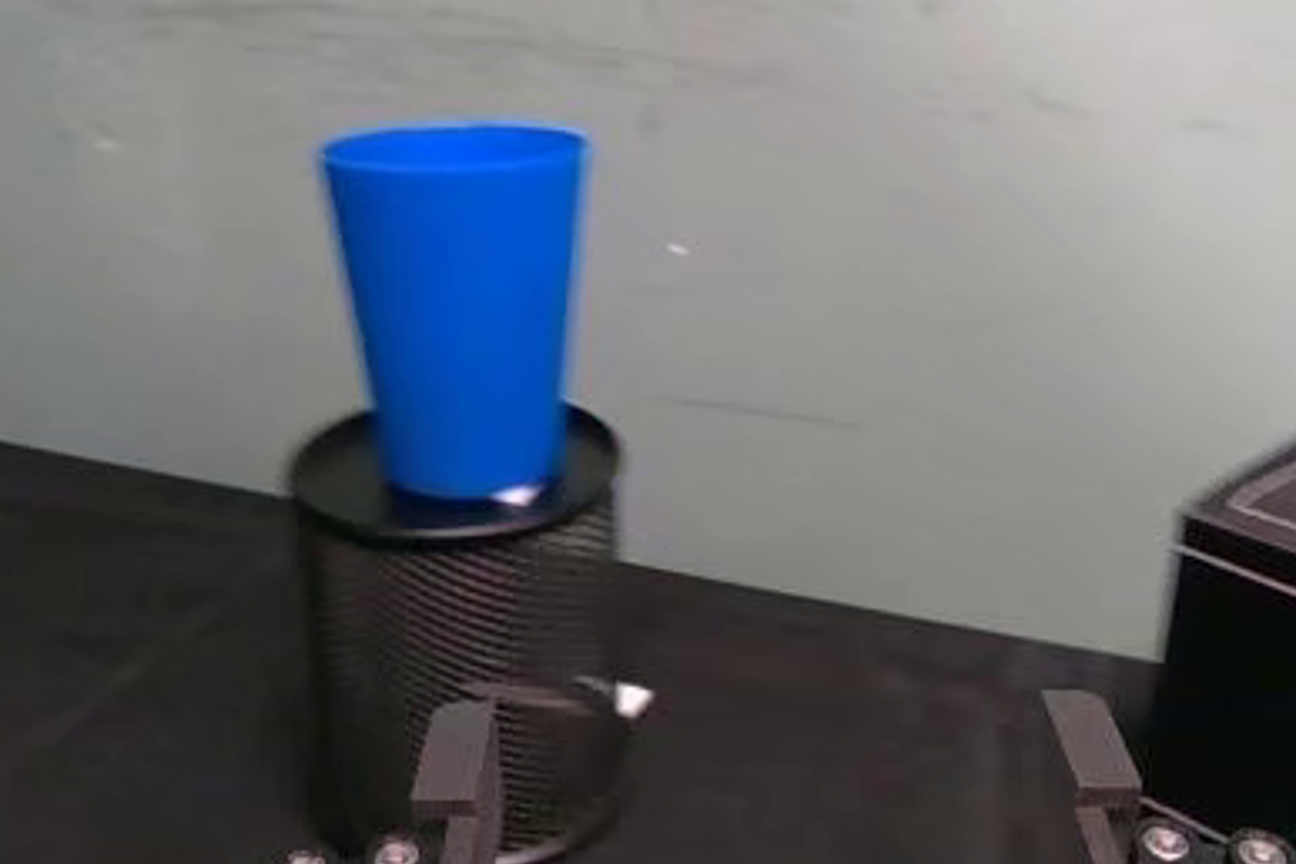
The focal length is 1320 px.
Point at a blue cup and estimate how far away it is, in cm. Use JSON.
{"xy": [453, 216], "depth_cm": 28.7}
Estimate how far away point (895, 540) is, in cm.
74.3
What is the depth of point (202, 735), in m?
0.383
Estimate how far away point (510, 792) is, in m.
0.324
